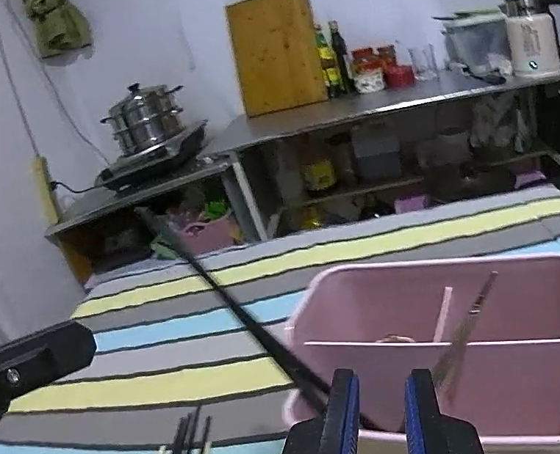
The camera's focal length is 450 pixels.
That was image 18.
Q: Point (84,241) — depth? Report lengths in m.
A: About 1.58 metres.
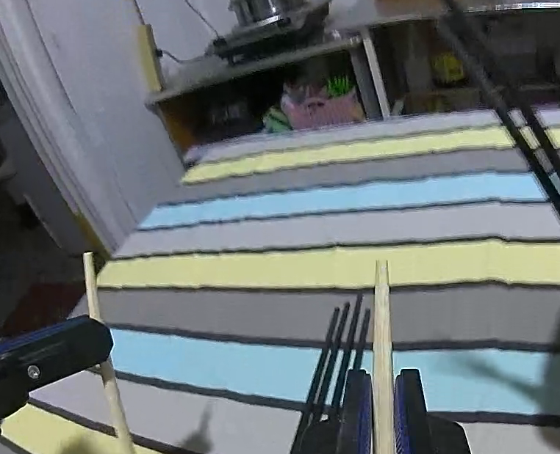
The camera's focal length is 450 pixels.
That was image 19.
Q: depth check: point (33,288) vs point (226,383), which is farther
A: Point (33,288).
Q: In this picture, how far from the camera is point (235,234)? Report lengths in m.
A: About 0.47 metres.
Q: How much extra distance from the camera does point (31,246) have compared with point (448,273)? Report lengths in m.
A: About 2.29 metres.
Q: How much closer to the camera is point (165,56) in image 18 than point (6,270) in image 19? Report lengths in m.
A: 0.89 metres.
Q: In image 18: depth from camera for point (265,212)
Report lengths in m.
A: About 1.45 metres.
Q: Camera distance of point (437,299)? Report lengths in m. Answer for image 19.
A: About 0.30 metres.
